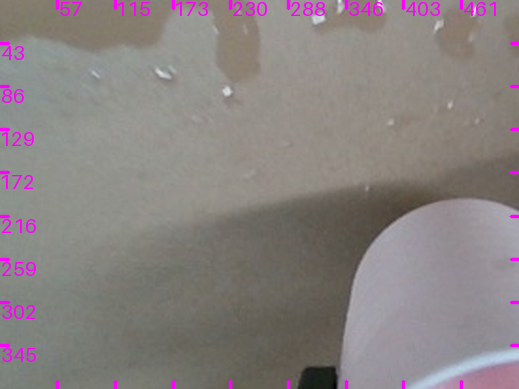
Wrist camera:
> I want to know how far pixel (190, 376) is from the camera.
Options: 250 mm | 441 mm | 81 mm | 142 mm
250 mm
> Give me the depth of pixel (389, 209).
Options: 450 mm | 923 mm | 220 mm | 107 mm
220 mm
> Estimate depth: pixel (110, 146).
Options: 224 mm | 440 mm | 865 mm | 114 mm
224 mm
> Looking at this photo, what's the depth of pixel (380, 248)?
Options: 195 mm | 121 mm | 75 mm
195 mm
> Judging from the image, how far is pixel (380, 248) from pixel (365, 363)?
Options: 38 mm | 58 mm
58 mm
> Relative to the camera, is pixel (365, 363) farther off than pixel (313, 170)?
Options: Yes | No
No
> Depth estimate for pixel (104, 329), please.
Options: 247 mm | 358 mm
247 mm
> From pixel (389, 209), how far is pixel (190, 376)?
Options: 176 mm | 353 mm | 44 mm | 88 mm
88 mm
